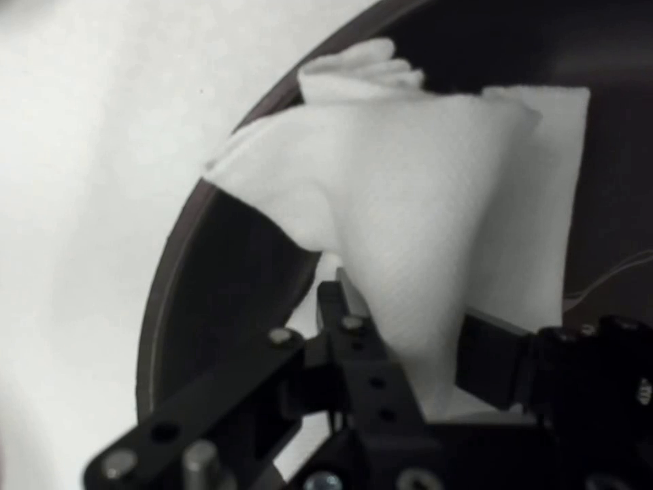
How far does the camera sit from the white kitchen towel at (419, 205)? 12.8 centimeters
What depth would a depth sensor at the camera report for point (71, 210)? 22.1 centimeters
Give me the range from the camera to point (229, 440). 9.4 centimeters
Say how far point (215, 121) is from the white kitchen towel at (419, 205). 10.8 centimeters
